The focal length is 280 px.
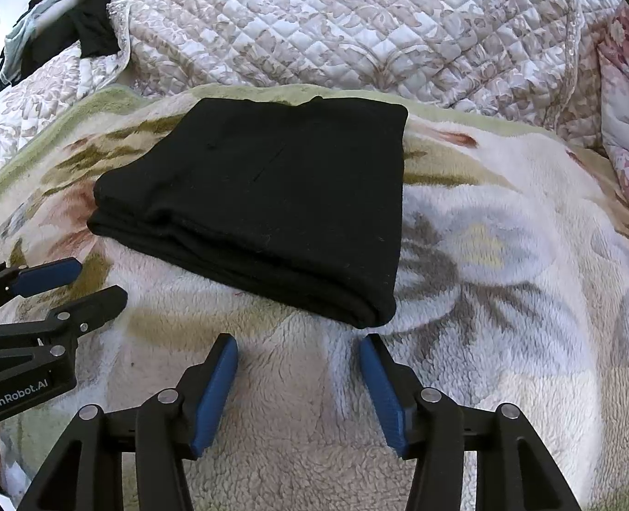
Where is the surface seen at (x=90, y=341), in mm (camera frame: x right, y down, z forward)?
(-123, 46, 115)

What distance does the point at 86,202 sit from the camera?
21.7 centimetres

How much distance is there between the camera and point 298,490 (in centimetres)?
7.6

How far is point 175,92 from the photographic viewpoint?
416 millimetres

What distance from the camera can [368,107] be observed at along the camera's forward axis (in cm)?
19.9

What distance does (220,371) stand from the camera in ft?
0.29

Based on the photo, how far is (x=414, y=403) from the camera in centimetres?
7.0

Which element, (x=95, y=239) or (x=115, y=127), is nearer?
(x=95, y=239)

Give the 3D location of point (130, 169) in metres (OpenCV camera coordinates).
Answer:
(-0.126, -0.062, 0.161)

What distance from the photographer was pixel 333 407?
9.8 centimetres

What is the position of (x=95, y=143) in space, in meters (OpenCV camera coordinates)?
(-0.267, -0.144, 0.252)

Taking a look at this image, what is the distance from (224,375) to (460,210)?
6.65 inches

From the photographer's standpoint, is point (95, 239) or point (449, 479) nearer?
point (449, 479)

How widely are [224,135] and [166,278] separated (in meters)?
0.12

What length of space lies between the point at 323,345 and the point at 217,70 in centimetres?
45.0

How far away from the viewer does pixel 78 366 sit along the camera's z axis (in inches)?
4.08

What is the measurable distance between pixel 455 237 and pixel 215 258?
5.36 inches

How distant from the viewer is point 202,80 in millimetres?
380

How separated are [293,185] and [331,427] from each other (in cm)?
11.6

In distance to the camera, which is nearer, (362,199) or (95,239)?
(362,199)

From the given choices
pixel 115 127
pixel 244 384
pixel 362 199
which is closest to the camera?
pixel 244 384

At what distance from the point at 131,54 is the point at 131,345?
0.54 metres

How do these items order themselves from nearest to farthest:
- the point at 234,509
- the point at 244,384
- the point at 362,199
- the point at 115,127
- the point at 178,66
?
the point at 234,509
the point at 244,384
the point at 362,199
the point at 115,127
the point at 178,66
